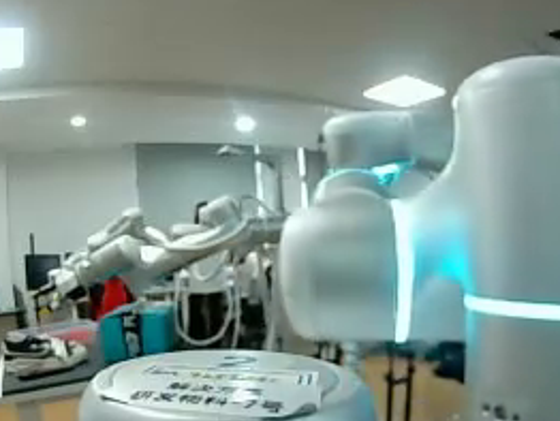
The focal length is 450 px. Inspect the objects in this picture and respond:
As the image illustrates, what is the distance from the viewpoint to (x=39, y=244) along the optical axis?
4368 millimetres

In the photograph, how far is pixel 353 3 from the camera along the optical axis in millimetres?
2737

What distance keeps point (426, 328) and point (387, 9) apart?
117.35 inches

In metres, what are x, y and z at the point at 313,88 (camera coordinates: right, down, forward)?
(0.326, -1.183, 4.246)

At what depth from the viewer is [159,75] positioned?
145.31 inches

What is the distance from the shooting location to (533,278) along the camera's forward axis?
0.540 feet

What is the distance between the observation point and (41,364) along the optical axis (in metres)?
1.255

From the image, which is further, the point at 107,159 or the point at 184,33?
the point at 107,159

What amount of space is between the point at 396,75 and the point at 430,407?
278.0cm

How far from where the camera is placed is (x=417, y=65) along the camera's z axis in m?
3.654

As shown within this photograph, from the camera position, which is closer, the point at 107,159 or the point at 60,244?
the point at 60,244

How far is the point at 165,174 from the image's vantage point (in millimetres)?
5242

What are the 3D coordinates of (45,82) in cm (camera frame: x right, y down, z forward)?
(-185.7, -118.0, 332.2)

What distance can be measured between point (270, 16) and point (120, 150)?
2.813 metres

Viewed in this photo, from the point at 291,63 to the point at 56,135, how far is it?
251.5 cm

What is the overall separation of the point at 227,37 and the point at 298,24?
0.516m

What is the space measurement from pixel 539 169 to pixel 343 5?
294.8cm

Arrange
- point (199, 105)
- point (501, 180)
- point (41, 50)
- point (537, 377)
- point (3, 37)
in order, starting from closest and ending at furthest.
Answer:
point (537, 377) → point (501, 180) → point (3, 37) → point (41, 50) → point (199, 105)

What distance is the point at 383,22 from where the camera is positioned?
117.07 inches

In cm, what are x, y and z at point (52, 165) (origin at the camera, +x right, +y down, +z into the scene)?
(-245.5, -61.5, 456.7)

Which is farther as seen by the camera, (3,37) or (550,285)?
(3,37)

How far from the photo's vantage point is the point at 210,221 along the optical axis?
1.522m

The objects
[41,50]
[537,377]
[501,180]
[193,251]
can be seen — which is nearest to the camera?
[537,377]
